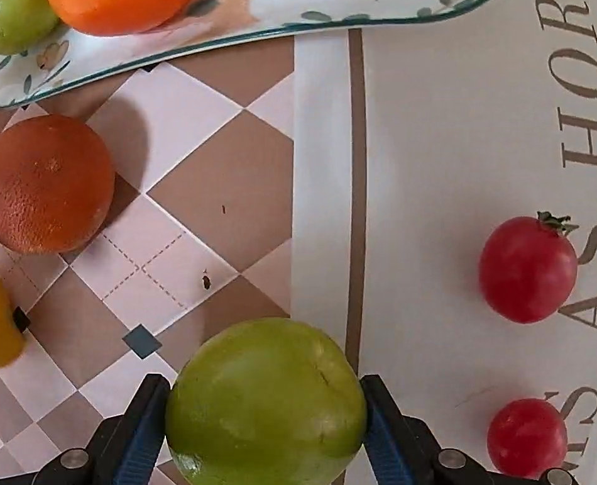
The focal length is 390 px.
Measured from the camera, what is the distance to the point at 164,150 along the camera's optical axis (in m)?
0.142

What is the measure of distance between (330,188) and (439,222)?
0.038 metres

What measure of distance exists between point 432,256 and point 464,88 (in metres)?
0.060

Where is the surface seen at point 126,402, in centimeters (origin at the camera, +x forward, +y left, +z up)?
(14.8, 7.5, -7.0)

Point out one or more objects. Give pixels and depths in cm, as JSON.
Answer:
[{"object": "green apple", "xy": [264, 412], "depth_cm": 8.6}]

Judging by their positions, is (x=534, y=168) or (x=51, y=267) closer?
(x=534, y=168)

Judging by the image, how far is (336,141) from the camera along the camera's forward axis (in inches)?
5.08

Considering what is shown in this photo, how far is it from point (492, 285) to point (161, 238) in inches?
4.60

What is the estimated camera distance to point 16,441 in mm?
168

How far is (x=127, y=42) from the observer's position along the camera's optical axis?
0.134 meters

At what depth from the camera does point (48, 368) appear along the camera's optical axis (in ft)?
0.520

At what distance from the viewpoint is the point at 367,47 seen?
126mm

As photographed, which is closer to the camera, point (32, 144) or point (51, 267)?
point (32, 144)

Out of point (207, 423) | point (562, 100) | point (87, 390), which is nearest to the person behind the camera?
point (207, 423)

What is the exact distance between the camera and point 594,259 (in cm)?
11.0

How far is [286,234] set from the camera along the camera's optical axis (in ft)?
0.436

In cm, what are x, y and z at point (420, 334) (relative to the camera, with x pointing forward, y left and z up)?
(12.4, -4.1, -3.0)

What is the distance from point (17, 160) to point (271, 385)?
10.7cm
